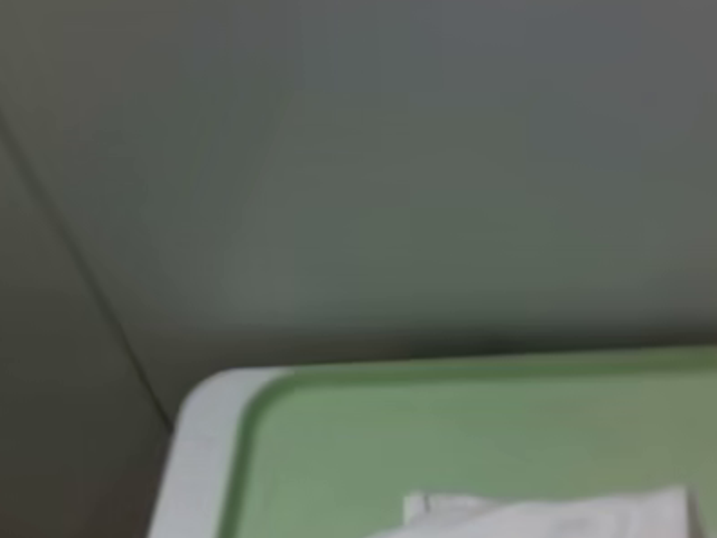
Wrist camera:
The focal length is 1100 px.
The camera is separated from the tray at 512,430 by 519 millimetres.
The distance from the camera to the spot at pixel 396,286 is 551 millimetres.
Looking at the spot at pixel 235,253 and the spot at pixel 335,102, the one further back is the spot at pixel 235,253.
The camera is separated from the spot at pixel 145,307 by 592 millimetres.
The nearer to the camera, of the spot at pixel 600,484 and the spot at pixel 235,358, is the spot at pixel 600,484.
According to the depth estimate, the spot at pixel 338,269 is 547 millimetres from the camera.
